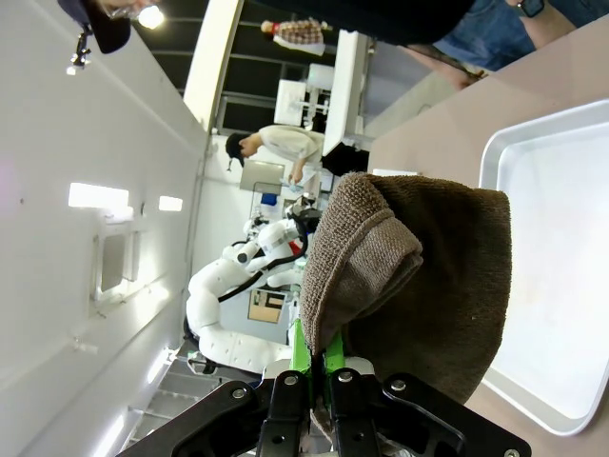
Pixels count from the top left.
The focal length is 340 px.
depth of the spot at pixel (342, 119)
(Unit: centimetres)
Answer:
about 184.2 cm
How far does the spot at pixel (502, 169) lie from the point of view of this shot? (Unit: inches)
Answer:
about 18.4 in
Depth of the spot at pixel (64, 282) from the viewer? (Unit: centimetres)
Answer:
about 205.1 cm
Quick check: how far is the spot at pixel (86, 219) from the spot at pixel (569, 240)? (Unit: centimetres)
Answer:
about 283.2 cm
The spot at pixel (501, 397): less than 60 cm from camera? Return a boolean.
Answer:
true
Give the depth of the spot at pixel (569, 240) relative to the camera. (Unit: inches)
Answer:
about 12.7 in
